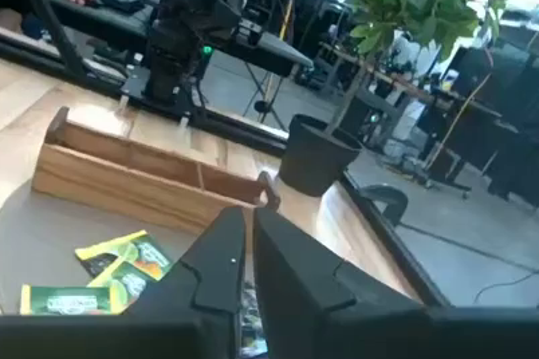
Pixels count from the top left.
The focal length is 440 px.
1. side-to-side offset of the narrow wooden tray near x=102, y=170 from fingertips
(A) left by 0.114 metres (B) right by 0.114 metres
(A)
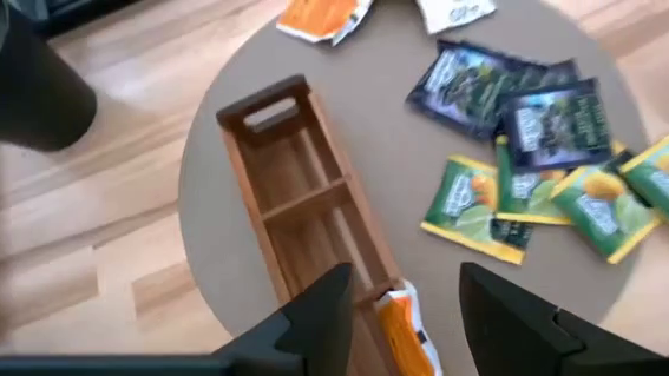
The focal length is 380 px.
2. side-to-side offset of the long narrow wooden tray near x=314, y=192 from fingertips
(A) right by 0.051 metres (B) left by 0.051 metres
(B)
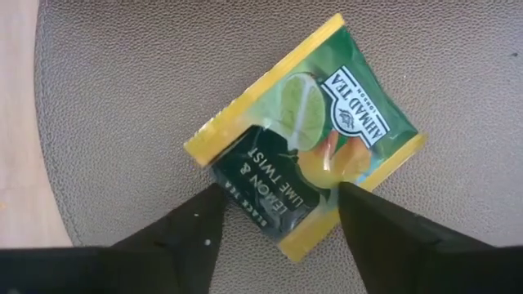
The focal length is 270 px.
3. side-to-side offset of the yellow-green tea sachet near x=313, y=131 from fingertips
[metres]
right by 0.010 metres
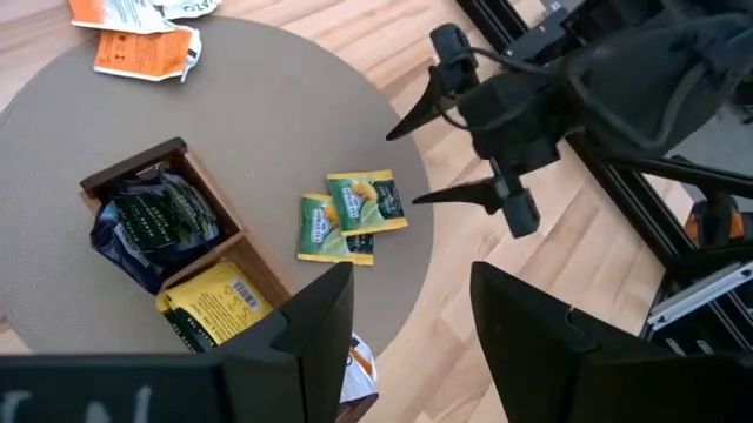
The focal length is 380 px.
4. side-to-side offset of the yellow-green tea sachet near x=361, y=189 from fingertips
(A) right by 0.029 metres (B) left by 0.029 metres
(B)
